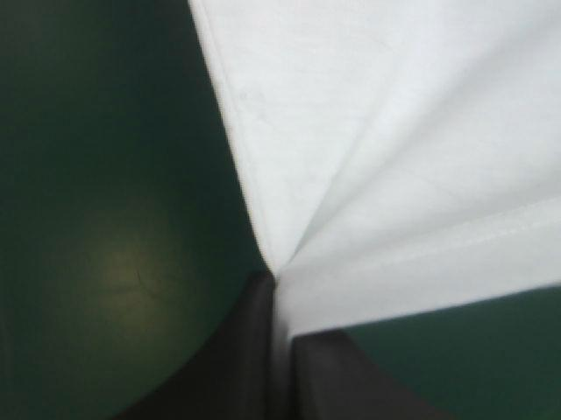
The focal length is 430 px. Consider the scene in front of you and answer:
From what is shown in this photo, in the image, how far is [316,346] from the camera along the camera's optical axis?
0.262ft

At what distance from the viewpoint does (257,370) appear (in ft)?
0.242

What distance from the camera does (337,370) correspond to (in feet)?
0.236

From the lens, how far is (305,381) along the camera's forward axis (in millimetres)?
70

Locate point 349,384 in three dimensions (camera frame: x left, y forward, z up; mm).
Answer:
(-11, 68, -30)

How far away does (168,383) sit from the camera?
0.067m

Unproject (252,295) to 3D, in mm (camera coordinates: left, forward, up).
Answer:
(6, 101, -25)

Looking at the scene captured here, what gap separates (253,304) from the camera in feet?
0.316

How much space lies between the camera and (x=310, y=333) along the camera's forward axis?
0.086 meters

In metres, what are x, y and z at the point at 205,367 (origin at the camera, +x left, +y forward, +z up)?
(0.012, 0.073, -0.030)

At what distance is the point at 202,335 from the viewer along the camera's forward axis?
237 mm

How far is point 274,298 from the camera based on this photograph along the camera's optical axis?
106 millimetres
